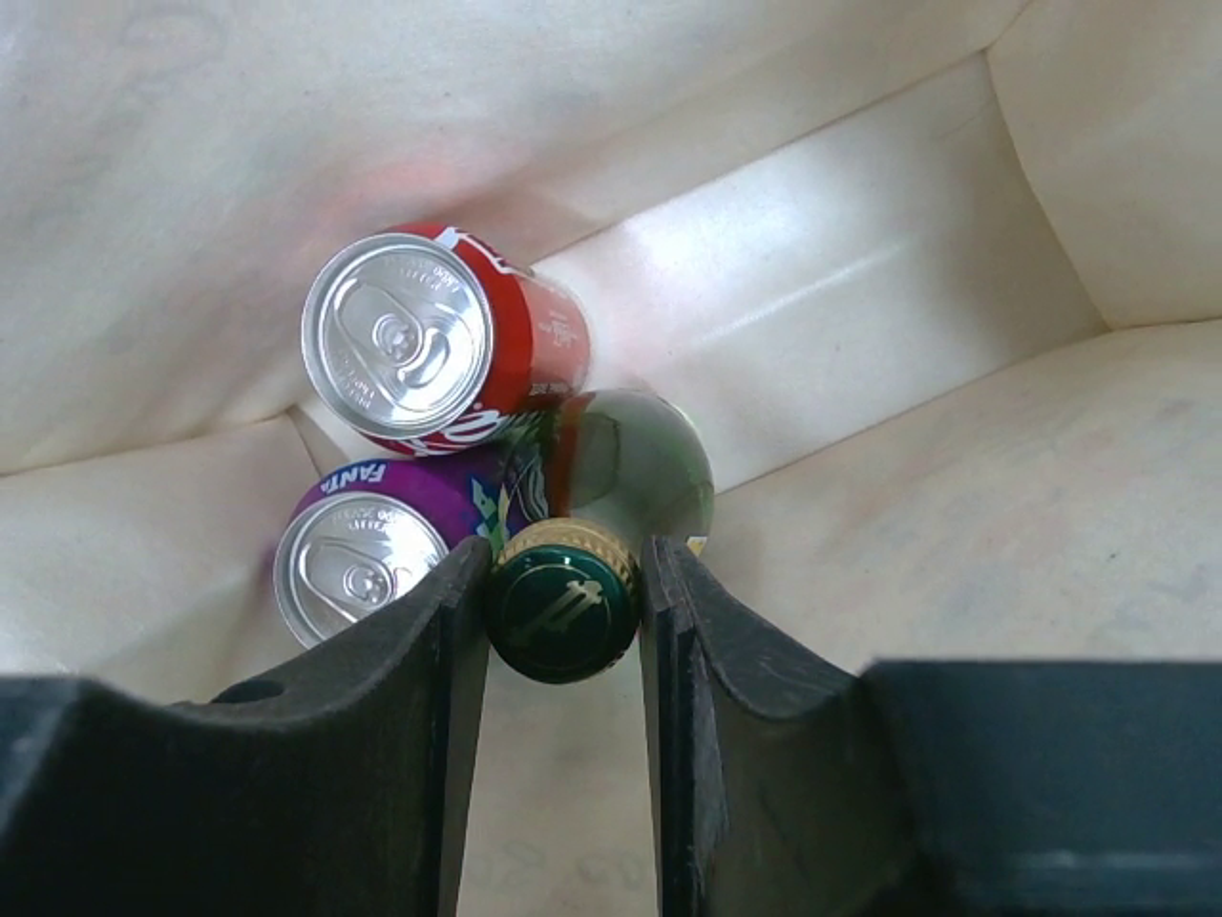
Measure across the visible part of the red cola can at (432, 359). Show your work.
Real size ≈ 6.1 cm
Edge pixels: (382, 443), (495, 255)
Apparent size = √((495 − 382)² + (443 − 255)²) = 219 px
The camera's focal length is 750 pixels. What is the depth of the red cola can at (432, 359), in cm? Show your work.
Distance = focal length × real size ÷ apparent size = 750 × 6.1 ÷ 219 = 20.9 cm
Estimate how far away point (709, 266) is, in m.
0.297
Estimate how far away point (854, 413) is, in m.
0.301
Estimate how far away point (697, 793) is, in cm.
8.7
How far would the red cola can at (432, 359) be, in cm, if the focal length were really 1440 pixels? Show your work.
Distance = focal length × real size ÷ apparent size = 1440 × 6.1 ÷ 219 = 40.1 cm
